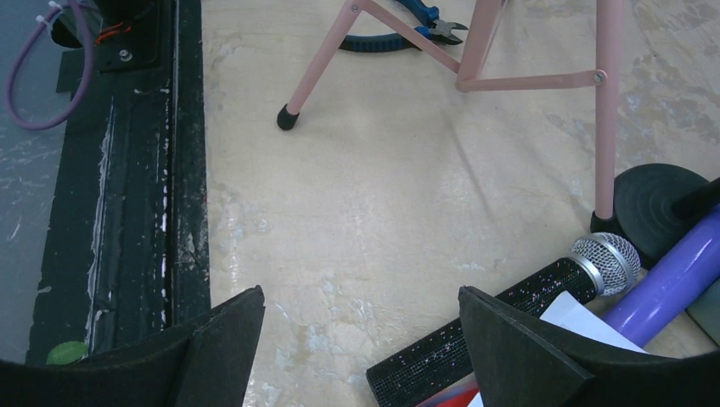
<question>Which direction, left or right, aligns the end effector with the purple microphone?</question>
<answer>right</answer>
<question>How far is the pink music stand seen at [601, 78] laterally from where the fingertips are? In cm, please.</question>
<answer>right: 16.4</answer>
<question>i need the depth for the purple microphone
In cm, please. Digits only.</question>
<answer>27.4</answer>
<question>Depth of the pink music stand from the viewer? In cm, please. Digits only.</question>
<answer>24.8</answer>
